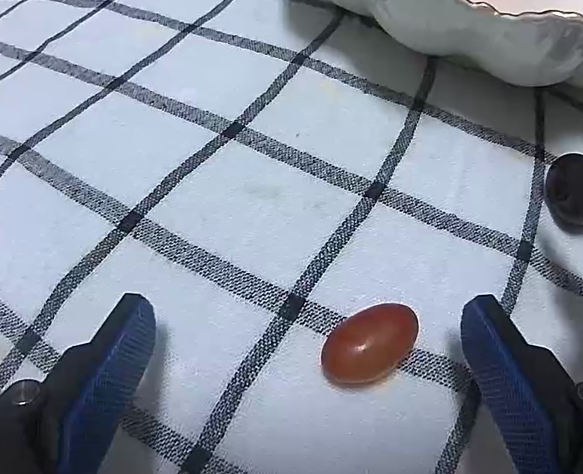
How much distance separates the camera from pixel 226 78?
194 mm

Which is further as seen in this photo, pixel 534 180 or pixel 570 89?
pixel 570 89

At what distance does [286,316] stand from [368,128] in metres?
0.087

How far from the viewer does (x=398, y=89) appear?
0.196m

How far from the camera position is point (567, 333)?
134 millimetres

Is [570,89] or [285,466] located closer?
[285,466]

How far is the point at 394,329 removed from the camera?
0.400ft

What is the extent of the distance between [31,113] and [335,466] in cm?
18.2

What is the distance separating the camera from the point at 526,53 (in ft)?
0.482

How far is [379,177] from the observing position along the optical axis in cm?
16.9

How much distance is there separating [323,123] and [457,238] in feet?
0.232

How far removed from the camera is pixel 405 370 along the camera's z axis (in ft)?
0.426

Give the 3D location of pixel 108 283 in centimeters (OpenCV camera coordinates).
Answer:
(-5.8, 1.6, 14.0)

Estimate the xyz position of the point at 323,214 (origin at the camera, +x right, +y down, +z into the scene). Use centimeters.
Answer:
(1.1, -0.8, 15.8)

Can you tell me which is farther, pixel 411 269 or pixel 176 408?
pixel 411 269

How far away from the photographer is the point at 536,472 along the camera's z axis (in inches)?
2.61

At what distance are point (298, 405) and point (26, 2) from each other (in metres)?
0.271

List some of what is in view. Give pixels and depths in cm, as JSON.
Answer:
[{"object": "checked cloth", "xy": [162, 132], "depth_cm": 17.5}, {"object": "small oval red tomato", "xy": [369, 342], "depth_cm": 12.0}]
